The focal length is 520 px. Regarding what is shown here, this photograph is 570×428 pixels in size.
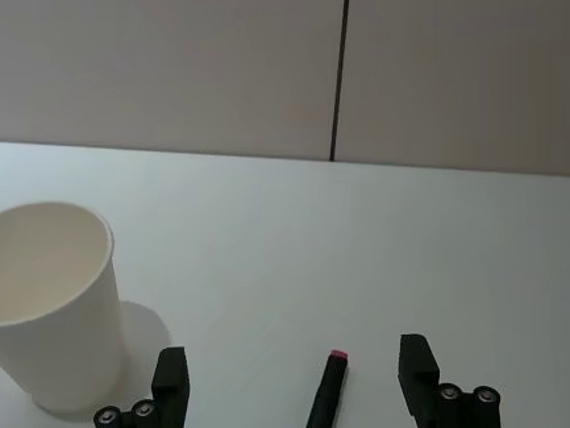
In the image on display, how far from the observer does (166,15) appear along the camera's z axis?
1.412ft

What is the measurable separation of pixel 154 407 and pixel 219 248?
1.036 feet

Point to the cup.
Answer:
(36, 303)

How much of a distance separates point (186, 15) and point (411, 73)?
19.7cm

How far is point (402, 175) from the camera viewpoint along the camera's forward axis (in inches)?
20.45

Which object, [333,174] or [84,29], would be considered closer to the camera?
[84,29]

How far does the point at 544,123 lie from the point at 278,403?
0.336 metres

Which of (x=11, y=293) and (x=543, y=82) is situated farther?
(x=543, y=82)

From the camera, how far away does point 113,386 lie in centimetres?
36.1

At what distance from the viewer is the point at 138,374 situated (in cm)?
37.2

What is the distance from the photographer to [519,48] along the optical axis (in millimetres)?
421

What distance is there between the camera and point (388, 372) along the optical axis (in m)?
0.384

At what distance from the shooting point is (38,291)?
12.64 inches

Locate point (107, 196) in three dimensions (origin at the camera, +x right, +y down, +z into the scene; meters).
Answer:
(-0.174, -0.017, 0.506)

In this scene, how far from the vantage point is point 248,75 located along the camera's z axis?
1.510ft

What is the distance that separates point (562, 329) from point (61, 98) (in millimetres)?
489

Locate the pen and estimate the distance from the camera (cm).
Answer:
(323, 406), 34.3 cm

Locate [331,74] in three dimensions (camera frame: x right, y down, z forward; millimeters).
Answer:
(40, -122, 452)

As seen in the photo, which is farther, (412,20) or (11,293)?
(412,20)
